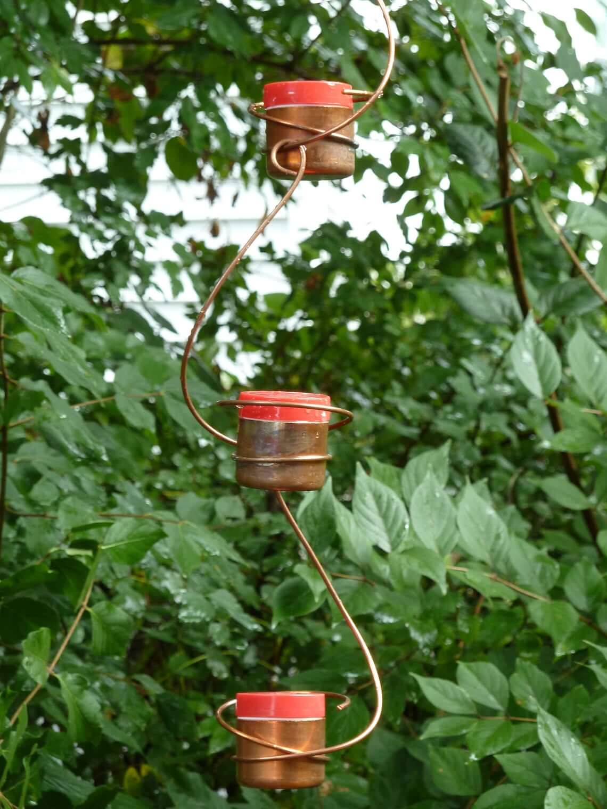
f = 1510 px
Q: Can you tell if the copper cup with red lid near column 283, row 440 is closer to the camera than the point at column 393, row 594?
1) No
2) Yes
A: 2
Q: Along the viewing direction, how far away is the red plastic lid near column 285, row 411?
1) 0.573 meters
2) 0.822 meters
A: 1
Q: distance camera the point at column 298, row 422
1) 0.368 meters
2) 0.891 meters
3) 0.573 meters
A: 3
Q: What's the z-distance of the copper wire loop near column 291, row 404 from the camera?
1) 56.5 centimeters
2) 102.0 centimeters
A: 1
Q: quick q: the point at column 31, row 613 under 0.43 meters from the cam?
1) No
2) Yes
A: 1
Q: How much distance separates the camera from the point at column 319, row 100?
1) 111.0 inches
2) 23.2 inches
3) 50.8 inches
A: 2
